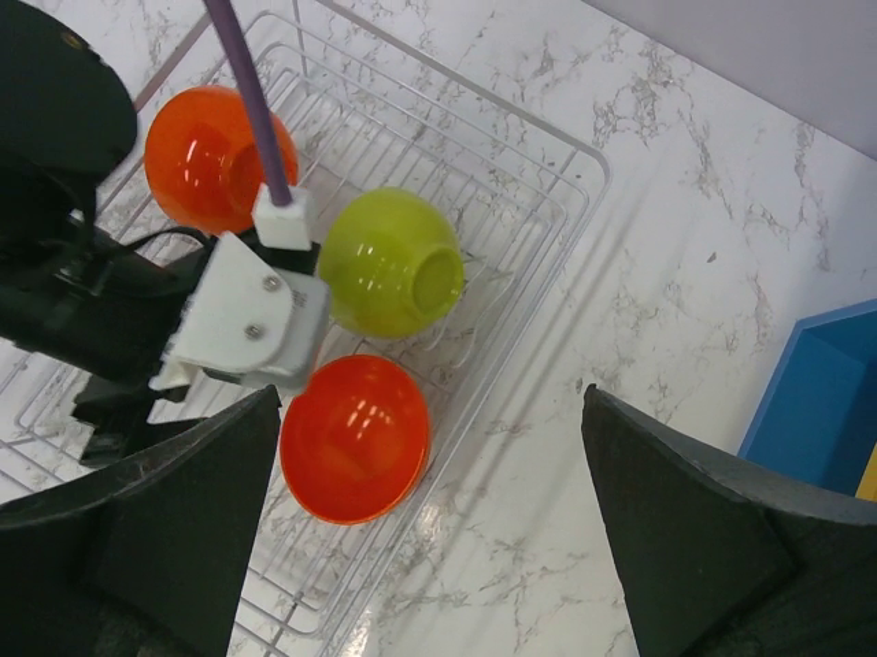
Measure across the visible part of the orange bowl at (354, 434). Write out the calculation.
True span ≈ 11.3 cm
Opposite edges: (302, 507), (408, 375)
Apparent span = √((408 − 302)² + (507 − 375)²) = 169 px
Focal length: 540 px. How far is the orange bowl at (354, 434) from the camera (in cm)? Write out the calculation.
Depth = focal length × true span ÷ apparent span = 540 × 11.3 ÷ 169 = 36.1 cm
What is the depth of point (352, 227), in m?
0.353
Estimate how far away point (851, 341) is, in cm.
44.1
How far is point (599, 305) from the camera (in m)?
0.470
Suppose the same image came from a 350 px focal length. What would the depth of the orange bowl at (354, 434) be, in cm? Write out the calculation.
Depth = focal length × true span ÷ apparent span = 350 × 11.3 ÷ 169 = 23.4 cm
